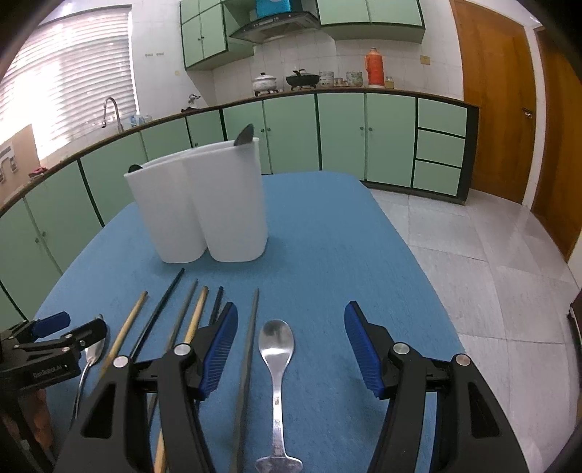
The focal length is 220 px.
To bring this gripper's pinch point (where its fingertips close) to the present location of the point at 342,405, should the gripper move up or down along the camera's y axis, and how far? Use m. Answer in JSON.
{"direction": "down", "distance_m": 0.064}

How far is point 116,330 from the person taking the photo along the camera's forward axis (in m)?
0.170

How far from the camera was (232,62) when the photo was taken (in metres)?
1.859

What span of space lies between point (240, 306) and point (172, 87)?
255.6cm

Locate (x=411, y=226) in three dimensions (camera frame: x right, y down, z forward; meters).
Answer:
(0.703, -0.125, 1.173)

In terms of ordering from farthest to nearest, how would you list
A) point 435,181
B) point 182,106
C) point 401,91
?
point 182,106, point 435,181, point 401,91

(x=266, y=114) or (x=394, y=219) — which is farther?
(x=266, y=114)

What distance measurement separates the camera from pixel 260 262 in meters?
0.239

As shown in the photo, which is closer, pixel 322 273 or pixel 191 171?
pixel 191 171

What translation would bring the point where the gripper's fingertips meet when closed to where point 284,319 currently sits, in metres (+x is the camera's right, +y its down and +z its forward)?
(-0.006, 0.022, 0.048)

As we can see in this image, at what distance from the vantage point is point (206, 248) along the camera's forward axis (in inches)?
10.36

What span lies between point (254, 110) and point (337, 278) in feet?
6.234

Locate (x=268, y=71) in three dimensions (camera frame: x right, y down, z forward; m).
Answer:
(-0.236, -1.864, 1.818)

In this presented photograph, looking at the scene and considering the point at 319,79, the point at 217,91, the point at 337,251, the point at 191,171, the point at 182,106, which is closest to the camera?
the point at 191,171

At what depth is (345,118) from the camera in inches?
54.74

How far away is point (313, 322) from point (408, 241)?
3.538 ft

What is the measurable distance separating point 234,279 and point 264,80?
2.094 m

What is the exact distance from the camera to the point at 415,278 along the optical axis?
194 mm

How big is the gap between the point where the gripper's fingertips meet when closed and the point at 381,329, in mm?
57

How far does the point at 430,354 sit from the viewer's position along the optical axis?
5.11 inches

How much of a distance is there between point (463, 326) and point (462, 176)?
1.158 metres

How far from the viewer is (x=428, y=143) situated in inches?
47.73

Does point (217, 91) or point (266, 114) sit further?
point (217, 91)

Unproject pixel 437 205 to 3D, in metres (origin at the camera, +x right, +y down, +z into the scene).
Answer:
(1.068, -0.315, 1.360)

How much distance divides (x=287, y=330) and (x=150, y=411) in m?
0.126

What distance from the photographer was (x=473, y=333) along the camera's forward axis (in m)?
0.586

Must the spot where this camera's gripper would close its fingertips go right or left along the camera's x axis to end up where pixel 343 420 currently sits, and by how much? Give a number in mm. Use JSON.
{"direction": "right", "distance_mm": 31}
